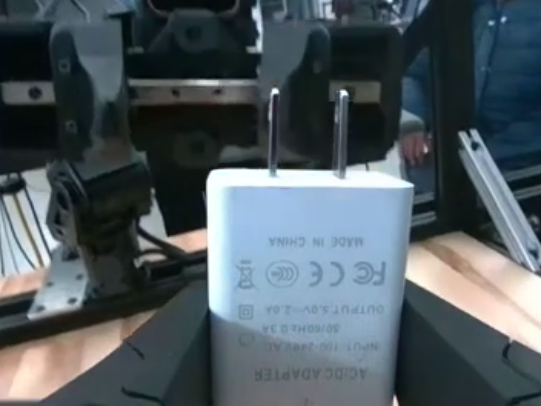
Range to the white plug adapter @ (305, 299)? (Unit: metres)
0.086 m
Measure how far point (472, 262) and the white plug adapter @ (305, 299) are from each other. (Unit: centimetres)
43.0 cm
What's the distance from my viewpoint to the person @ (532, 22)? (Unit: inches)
44.0 in
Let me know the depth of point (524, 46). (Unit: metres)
1.126 m
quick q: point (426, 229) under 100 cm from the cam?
yep
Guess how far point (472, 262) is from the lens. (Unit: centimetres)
47.2 cm
